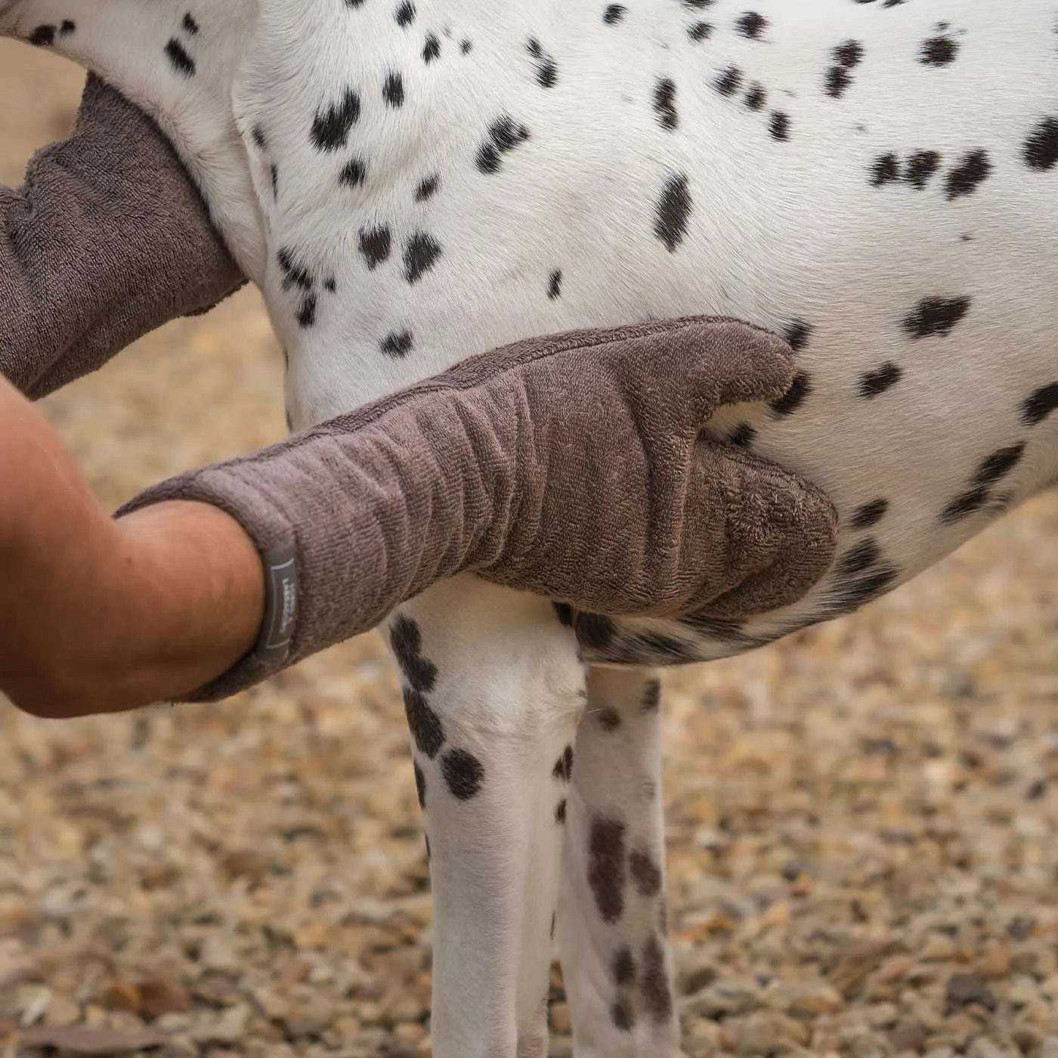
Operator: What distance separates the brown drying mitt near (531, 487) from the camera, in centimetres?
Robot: 114.3
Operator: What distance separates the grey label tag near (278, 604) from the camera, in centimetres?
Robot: 101.9
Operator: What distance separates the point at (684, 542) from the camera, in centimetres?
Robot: 123.4
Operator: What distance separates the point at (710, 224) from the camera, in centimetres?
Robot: 122.3
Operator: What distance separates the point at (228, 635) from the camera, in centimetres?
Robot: 101.1
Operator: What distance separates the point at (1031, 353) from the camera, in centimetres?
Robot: 126.1
